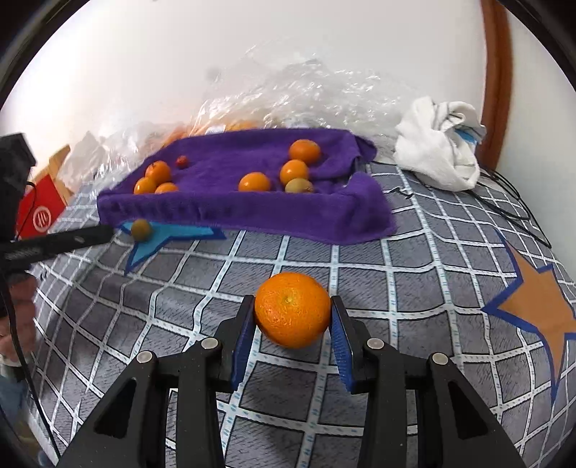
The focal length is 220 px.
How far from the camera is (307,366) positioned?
113 millimetres

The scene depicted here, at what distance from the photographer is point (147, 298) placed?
0.150 m

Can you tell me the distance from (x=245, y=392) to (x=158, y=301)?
3.92 inches

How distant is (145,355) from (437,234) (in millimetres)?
226

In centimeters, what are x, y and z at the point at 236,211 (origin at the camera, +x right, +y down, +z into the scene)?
(-5.1, -3.0, 19.4)

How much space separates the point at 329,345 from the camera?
0.399 ft

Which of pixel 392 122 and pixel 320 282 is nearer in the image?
pixel 320 282

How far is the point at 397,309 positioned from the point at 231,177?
247 millimetres

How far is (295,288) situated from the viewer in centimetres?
10.7

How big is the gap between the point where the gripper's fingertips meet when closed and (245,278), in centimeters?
5.1

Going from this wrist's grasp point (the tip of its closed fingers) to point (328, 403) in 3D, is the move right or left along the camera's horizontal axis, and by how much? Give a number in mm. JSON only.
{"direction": "right", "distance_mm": 18}

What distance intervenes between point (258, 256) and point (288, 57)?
450mm

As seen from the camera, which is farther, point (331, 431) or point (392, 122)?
point (392, 122)

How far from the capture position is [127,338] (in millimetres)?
124

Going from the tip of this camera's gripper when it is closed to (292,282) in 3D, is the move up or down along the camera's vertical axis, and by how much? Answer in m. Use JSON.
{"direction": "up", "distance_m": 0.018}

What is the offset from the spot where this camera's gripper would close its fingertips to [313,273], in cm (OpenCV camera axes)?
(1.4, -1.6, 3.3)

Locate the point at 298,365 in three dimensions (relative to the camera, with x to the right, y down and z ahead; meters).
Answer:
(0.003, 0.069, 0.114)

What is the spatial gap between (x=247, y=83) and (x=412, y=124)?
349 mm

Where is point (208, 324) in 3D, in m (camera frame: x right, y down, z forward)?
(-0.056, 0.053, 0.135)

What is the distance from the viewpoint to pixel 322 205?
17.3 cm

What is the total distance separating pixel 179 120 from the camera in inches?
18.58

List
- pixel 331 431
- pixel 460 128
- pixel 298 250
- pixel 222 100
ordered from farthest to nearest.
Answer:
pixel 222 100
pixel 460 128
pixel 298 250
pixel 331 431

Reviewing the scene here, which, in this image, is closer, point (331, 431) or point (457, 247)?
point (331, 431)

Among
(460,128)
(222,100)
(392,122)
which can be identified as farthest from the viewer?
(222,100)

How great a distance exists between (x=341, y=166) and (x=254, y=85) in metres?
0.326

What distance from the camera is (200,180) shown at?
281 millimetres

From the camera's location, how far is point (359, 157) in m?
0.286
